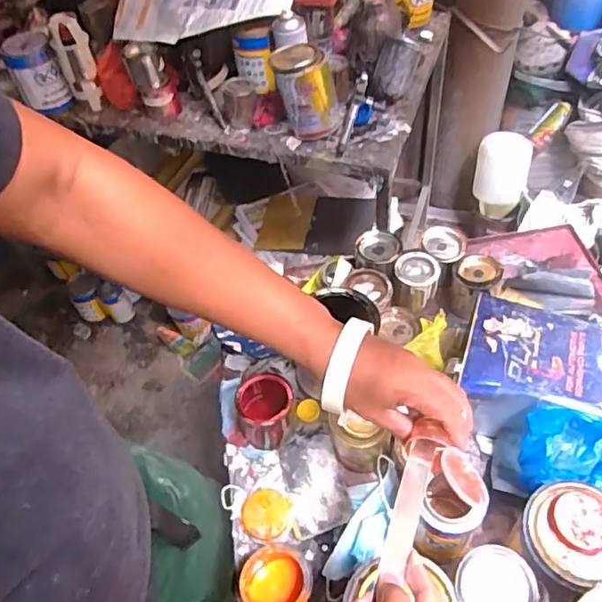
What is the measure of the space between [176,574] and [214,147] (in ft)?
2.697

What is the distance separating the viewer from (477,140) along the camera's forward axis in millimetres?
1662

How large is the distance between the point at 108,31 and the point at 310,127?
1.671 feet

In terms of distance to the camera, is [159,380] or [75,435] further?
[159,380]

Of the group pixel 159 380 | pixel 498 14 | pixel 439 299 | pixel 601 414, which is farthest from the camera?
pixel 159 380

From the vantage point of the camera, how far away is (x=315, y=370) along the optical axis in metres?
0.480

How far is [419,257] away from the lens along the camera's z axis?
826 millimetres

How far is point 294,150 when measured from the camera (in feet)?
3.551

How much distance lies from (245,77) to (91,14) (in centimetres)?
37.1

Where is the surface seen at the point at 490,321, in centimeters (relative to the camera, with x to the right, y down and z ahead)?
(24.2, 2.6, 68.5)

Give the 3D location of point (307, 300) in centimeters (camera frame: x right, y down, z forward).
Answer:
(0.8, -0.1, 47.7)

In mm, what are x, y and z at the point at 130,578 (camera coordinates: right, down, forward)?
(-112, 185, 377)

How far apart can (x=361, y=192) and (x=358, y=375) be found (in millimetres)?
1259

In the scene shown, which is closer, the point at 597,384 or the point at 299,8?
the point at 597,384

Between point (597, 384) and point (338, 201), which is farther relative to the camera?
point (338, 201)

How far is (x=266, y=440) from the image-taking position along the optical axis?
0.727 m

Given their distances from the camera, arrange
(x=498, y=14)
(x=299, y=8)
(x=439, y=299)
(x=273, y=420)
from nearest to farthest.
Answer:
(x=273, y=420) → (x=439, y=299) → (x=299, y=8) → (x=498, y=14)

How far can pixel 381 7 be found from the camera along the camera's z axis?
1.063 meters

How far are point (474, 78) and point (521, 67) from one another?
0.204m

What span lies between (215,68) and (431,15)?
1.790ft

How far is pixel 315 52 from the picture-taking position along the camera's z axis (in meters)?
1.011

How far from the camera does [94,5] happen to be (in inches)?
47.87

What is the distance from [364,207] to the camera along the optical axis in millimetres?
1590
